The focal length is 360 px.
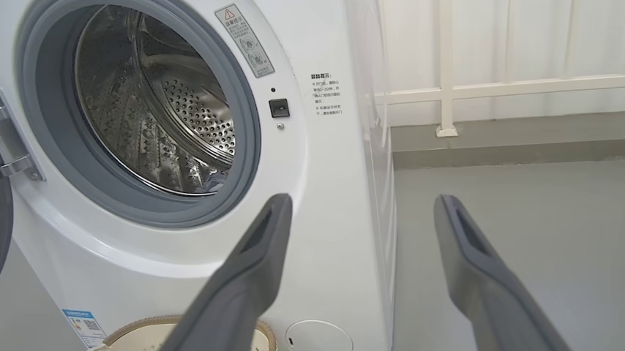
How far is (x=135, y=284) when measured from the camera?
1.946 ft

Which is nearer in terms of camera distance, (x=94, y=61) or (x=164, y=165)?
(x=94, y=61)

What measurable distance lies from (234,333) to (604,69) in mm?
1299

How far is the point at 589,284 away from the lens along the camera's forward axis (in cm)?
62.5

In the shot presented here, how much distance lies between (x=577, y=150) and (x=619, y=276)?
476 millimetres

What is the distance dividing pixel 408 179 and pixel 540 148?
40.0 centimetres

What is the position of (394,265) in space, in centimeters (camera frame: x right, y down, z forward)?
(16.2, 17.7, 71.3)

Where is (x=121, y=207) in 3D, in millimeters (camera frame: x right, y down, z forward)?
(-275, 45, 553)

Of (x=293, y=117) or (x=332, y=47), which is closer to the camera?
(x=332, y=47)

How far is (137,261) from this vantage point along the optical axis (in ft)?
1.916

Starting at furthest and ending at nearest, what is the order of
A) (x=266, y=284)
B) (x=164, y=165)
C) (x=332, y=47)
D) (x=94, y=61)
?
1. (x=164, y=165)
2. (x=94, y=61)
3. (x=332, y=47)
4. (x=266, y=284)

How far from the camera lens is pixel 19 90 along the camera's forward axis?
19.05 inches

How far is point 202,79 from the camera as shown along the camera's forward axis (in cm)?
74.5

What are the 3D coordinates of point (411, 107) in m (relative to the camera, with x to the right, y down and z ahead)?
(0.336, -0.228, 1.176)

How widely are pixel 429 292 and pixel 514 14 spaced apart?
816mm

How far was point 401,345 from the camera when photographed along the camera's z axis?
24.23 inches

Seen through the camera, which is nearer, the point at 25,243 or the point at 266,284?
the point at 266,284

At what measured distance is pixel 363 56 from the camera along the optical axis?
15.57 inches

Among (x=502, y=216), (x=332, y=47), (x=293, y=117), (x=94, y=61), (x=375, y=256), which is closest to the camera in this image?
(x=332, y=47)

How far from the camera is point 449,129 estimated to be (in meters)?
1.112

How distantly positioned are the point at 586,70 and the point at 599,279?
679 mm

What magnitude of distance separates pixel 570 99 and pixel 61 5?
130.4 cm

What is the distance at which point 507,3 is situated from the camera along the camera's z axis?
0.938 m
